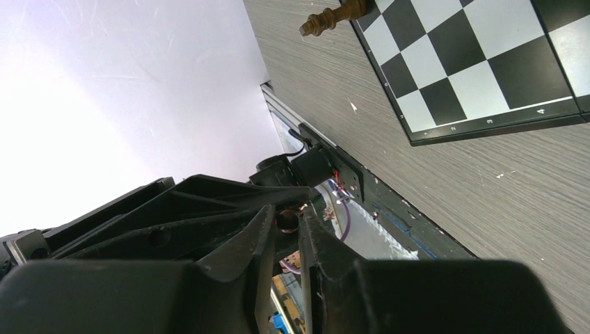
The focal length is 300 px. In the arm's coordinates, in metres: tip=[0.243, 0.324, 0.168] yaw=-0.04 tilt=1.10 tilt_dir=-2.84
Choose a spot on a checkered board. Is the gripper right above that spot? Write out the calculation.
Checkered board: pixel (480, 62)
Spot straight below the gripper: (495, 97)
Error right in the picture ≈ -0.019 m
Error up in the picture ≈ 0.010 m
Picture right, in the arm's axes = (cos(yaw), sin(yaw)) = (cos(-0.04), sin(-0.04)) = (0.999, -0.040)
Picture up, in the arm's axes = (-sin(yaw), cos(yaw)) = (0.040, 0.999)
Move = error right × picture right + error up × picture up = -0.019 × (0.999, -0.040) + 0.010 × (0.040, 0.999) = (-0.019, 0.011) m
Goal = tip + move = (0.243, 0.324) + (-0.019, 0.011) = (0.224, 0.335) m
Distance to move = √((-0.019)² + 0.011²) = 0.022 m
Lined up (within 0.02 m)? 0.022 ≥ 0.02, so no
